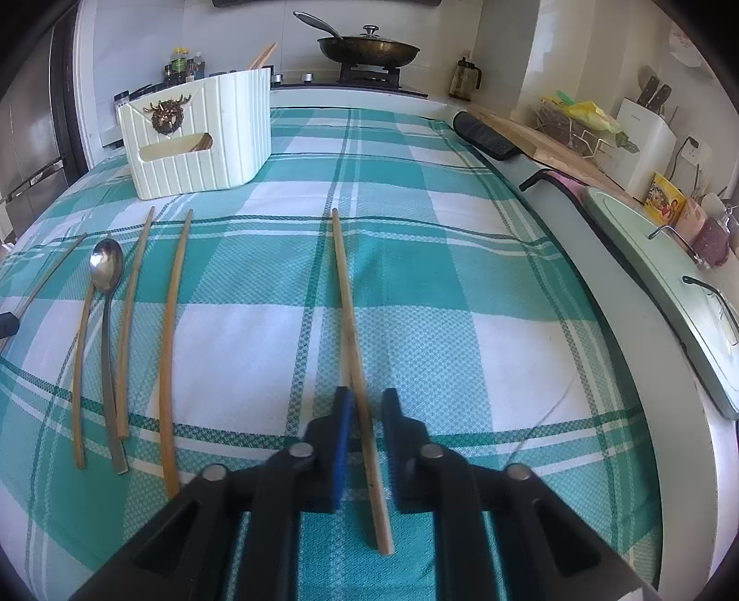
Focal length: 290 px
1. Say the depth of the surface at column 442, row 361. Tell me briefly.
In this image, the depth of the surface at column 442, row 361 is roughly 0.148 m.
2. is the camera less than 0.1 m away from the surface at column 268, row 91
no
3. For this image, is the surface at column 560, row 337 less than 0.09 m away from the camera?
no
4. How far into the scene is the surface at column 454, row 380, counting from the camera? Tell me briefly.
The surface at column 454, row 380 lies at roughly 0.141 m from the camera.
